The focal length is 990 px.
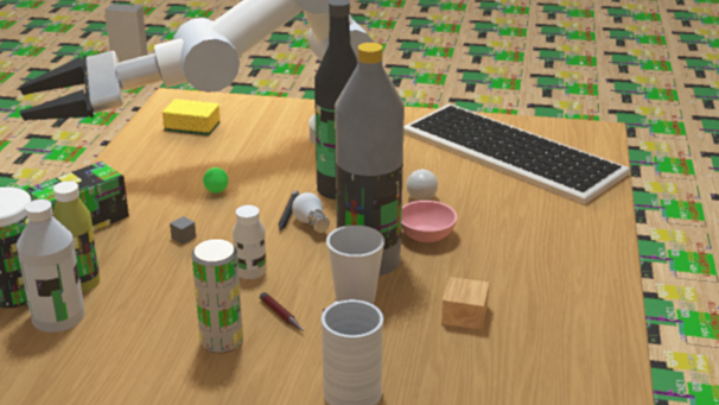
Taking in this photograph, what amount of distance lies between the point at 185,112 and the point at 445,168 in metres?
0.461

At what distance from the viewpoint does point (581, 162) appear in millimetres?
1581

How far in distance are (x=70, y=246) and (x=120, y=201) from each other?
0.842 ft

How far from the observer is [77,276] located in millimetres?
1221

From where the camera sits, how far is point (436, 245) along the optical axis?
1400 millimetres

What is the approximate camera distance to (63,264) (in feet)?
3.889

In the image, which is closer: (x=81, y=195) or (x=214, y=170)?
(x=81, y=195)

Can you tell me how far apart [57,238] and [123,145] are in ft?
1.687

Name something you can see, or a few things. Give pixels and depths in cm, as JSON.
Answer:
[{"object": "can", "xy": [217, 296], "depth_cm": 114.2}, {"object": "bowl", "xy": [427, 220], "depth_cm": 144.2}, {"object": "mug", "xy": [352, 355], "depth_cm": 106.2}, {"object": "sponge", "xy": [191, 116], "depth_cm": 168.8}]

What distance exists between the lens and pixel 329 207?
149.1 cm

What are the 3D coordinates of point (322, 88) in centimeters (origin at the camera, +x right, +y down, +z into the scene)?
(-5.4, -16.5, 142.6)

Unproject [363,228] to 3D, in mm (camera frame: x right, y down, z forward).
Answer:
(5, 34, 1270)

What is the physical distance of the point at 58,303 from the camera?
1.204 metres

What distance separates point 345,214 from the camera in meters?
1.297

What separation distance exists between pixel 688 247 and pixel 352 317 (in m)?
1.704

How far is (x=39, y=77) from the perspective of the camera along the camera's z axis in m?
1.487

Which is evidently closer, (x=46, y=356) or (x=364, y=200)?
(x=46, y=356)
